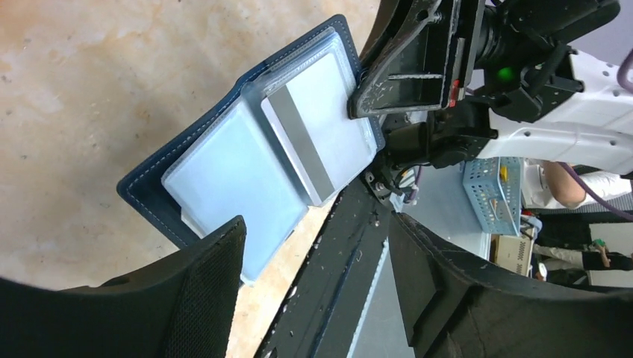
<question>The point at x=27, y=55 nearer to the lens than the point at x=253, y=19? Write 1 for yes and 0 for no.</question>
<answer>1</answer>
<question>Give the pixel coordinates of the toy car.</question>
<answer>This image doesn't seem to have a toy car in it.</answer>
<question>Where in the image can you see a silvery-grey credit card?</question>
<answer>x=313, y=127</answer>
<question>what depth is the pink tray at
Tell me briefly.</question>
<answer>This image doesn't seem to have a pink tray in it.</answer>
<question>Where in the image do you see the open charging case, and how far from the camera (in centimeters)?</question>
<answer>I can't tell, because I don't see any open charging case.</answer>
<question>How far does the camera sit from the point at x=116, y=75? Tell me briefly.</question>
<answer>Roughly 22.7 centimeters.</answer>
